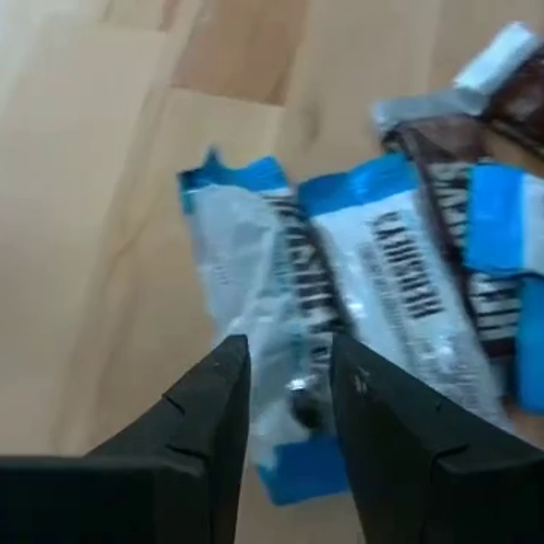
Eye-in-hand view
How far would my fingertips travel in a straight line to get to the silver-blue candy seen at (257, 287)? Answer: Around 2.4cm.
